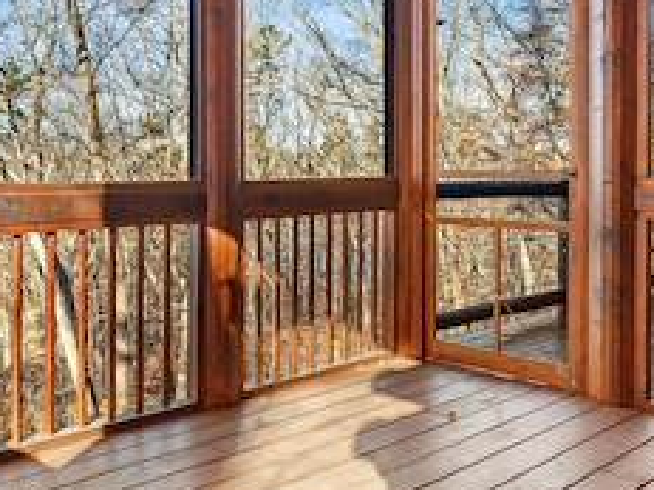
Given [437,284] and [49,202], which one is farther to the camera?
[437,284]

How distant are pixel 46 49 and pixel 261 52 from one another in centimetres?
149

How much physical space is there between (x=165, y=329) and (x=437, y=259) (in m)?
1.79

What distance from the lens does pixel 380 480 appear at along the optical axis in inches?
115

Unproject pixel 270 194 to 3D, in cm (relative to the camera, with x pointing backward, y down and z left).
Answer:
(-391, -27, 32)

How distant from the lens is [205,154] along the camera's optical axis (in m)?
3.55

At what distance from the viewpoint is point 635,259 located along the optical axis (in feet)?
13.1

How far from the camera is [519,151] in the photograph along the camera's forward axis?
14.3ft

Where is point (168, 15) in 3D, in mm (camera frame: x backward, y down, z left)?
(-4976, -1585, 1107)

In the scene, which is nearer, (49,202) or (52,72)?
(49,202)

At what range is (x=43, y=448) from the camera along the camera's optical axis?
3059mm

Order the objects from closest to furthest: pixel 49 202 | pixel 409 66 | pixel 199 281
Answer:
pixel 49 202
pixel 199 281
pixel 409 66

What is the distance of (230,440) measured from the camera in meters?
3.28

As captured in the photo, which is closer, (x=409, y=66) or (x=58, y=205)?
(x=58, y=205)

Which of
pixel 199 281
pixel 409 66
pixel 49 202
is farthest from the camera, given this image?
pixel 409 66

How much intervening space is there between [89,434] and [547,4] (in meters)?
3.17

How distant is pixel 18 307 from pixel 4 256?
11.6 ft

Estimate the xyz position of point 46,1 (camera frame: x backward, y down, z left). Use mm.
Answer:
(-4634, -1613, 1860)

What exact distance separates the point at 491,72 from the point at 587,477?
2.26 m

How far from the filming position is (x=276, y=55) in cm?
525

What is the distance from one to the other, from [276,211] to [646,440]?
1896 millimetres

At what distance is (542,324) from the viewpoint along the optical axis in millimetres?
5000

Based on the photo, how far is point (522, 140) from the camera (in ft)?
14.3
